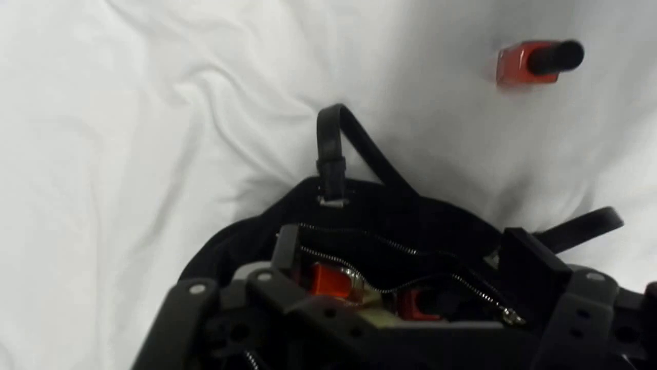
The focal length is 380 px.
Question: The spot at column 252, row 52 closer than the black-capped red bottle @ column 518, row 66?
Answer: No

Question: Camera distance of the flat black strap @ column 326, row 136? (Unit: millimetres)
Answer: Around 239 millimetres

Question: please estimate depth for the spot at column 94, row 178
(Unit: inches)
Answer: Around 13.4 inches

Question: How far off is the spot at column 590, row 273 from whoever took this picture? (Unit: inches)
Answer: Around 4.6 inches

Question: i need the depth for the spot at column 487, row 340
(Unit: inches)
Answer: Around 3.6 inches

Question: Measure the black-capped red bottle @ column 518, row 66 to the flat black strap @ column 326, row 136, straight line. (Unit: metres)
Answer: Around 0.145 metres

